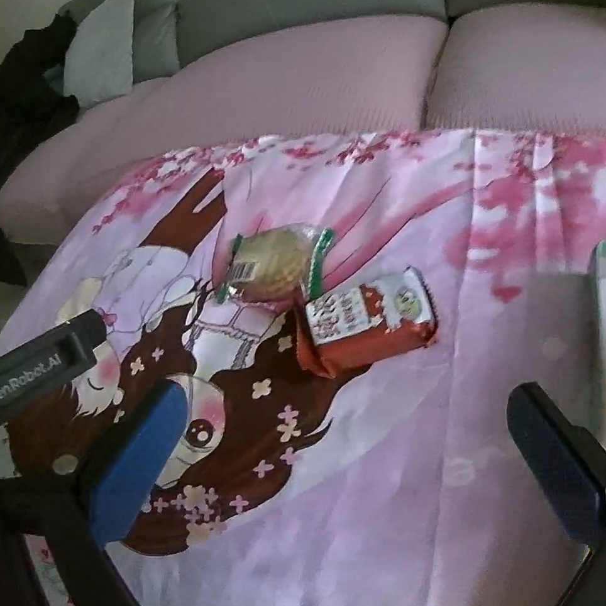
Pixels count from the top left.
A grasp on the red-brown packet near (384, 318) requires a jaw opening of about 4.3 centimeters.
A ruler laid along the red-brown packet near (384, 318) would read about 7.6 centimeters.
In this image, the depth of the red-brown packet near (384, 318) is roughly 20.1 centimeters.
